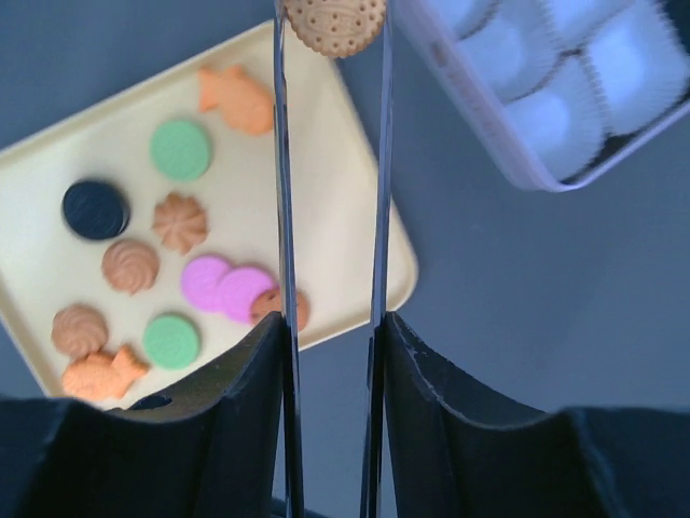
Q1. For this photo, is point (243,305) or point (442,27) closer to the camera?
A1. Point (442,27).

Q2. Along the viewing direction, how far away is point (199,281)? Use millimetres.
A2. 315 mm.

Q3. Depth check: which is nearer the camera, point (151,106) or point (465,418)?
A3. Point (465,418).

Q4. Guess how far point (433,404) is from the lens. Use millimetres.
A4. 73 mm.

Q5. distance camera point (524,373)
Use millimetres.
A5. 337 mm.

